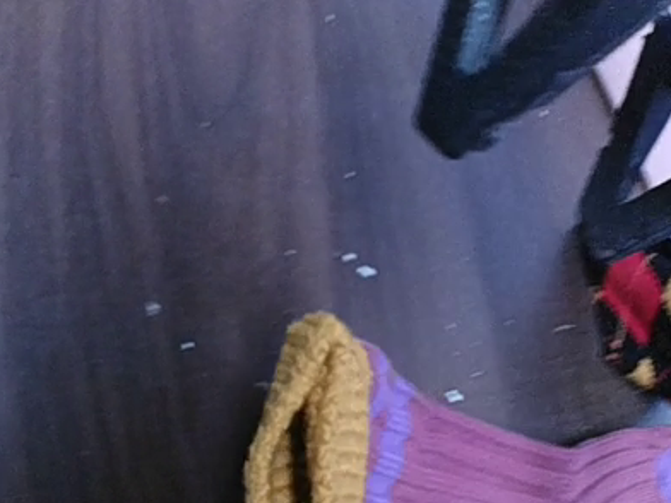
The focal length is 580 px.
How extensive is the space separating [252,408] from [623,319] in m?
0.21

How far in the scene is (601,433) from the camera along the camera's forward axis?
239 mm

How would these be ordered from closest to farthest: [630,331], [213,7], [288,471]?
[288,471], [213,7], [630,331]

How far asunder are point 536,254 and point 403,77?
9.5 cm

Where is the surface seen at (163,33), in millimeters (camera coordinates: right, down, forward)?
(-49, -65, 157)

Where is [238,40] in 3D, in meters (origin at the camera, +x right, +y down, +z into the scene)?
(-0.030, -0.068, 0.176)

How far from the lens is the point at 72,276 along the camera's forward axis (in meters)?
0.12

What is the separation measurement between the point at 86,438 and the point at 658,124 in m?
0.17

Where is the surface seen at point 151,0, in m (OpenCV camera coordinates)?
(-0.054, -0.077, 0.159)

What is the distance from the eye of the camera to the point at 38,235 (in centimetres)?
11.6

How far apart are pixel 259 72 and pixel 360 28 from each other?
6.5 cm

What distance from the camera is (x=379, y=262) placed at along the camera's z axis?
180mm

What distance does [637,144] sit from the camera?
145 mm

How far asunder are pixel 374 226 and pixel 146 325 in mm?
84

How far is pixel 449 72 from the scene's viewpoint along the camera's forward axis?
104 millimetres

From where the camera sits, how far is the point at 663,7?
0.243 feet

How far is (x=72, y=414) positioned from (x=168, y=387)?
23 millimetres

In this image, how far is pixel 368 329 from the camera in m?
0.17

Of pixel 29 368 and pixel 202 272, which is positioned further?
pixel 202 272

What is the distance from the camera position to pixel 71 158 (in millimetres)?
127

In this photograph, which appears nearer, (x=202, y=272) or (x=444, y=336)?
(x=202, y=272)

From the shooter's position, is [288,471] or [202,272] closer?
[288,471]

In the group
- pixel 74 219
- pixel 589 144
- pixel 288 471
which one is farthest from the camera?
pixel 589 144
